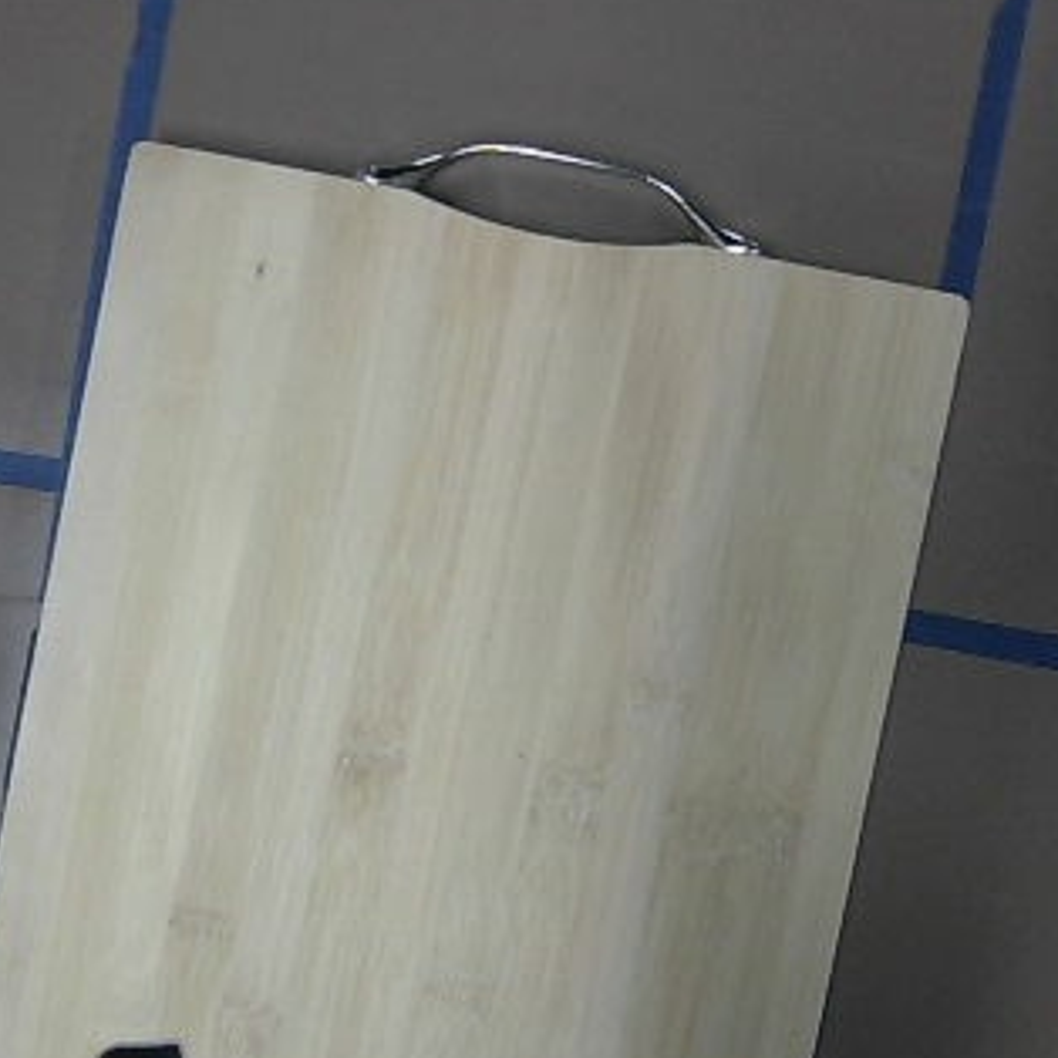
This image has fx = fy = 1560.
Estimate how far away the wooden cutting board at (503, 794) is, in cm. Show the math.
Physical size ≈ 24.1 cm
Edge pixels: (28, 702), (852, 863)
Size in pixels = √((852 - 28)² + (863 - 702)²) = 840 px
Distance from the camera = focal length × physical size / size in pixels = 1560 × 24.1 / 840 = 44.8 cm
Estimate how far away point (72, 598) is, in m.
0.450
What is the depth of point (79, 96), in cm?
45.2
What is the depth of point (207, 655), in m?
0.449
